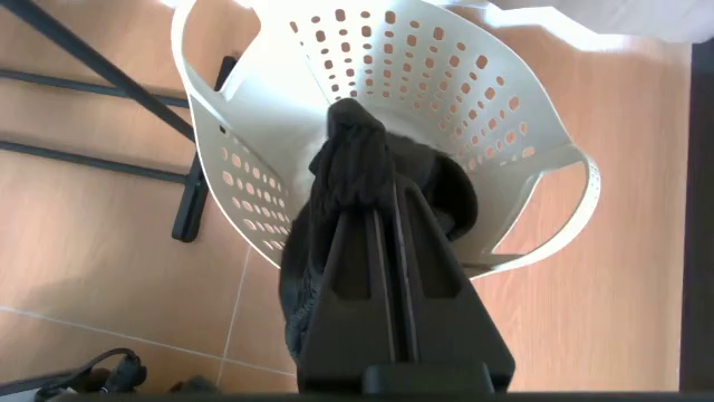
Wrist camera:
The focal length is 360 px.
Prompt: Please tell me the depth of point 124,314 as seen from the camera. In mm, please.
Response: 720

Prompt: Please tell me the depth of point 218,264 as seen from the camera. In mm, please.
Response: 729

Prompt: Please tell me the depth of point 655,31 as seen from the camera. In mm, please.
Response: 734

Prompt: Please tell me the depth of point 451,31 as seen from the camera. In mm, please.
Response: 475

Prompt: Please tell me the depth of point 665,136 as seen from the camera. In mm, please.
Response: 739

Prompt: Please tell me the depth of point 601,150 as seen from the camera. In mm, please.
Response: 740

